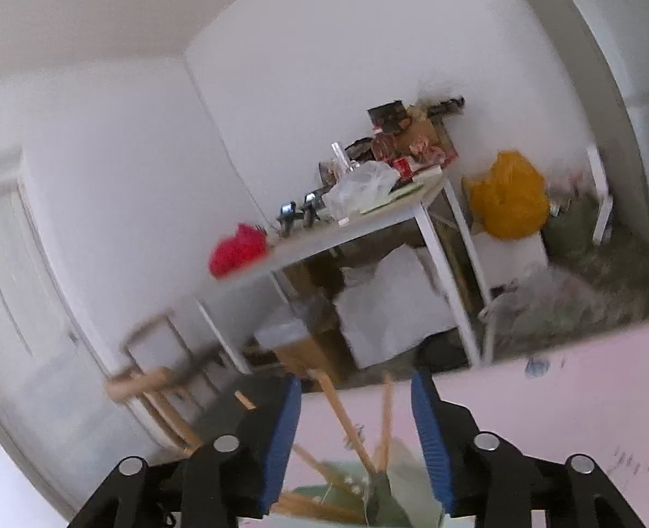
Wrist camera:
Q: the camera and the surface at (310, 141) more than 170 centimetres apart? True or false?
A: true
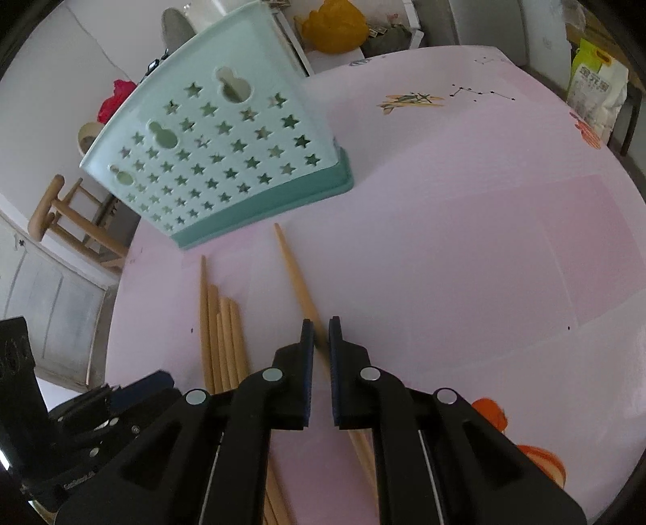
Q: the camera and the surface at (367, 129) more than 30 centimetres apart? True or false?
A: false
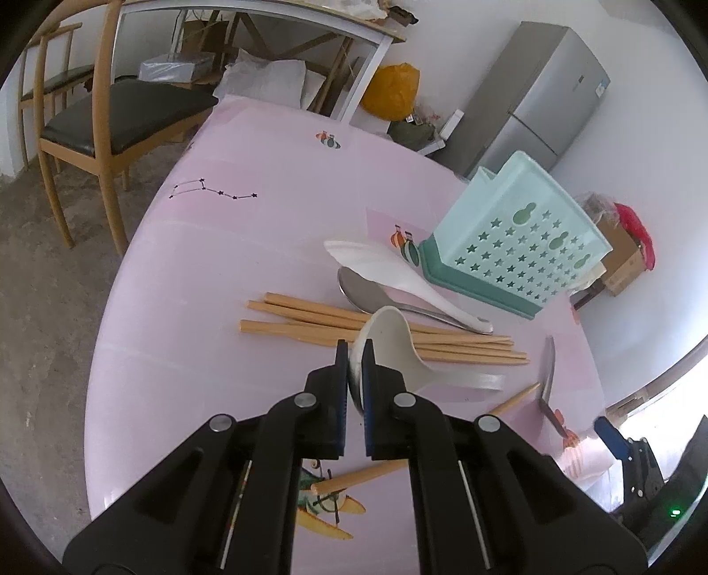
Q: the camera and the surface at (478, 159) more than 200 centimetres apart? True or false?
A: false
